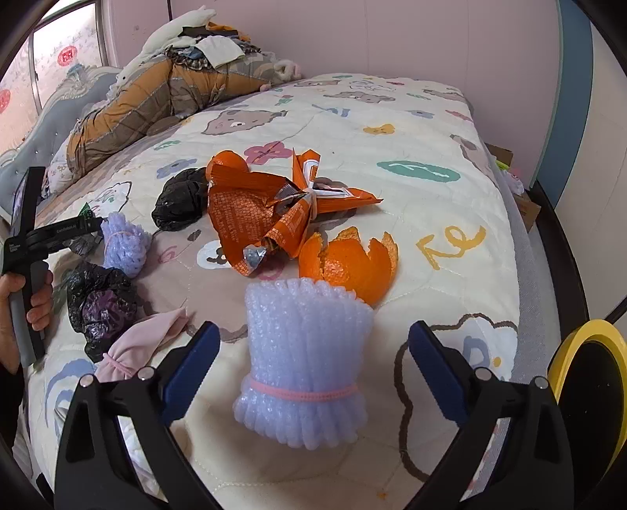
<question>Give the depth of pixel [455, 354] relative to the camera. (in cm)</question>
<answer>About 7.8 centimetres from the camera.</answer>
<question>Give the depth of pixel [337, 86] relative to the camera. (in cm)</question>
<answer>About 86.8 centimetres from the camera.</answer>
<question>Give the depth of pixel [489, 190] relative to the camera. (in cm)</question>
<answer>About 25.0 centimetres from the camera.</answer>
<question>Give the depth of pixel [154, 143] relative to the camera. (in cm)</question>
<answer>About 64.8 centimetres from the camera.</answer>
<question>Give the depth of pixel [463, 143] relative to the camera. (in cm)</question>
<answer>About 34.9 centimetres from the camera.</answer>
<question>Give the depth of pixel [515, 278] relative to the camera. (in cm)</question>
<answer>About 16.6 centimetres from the camera.</answer>
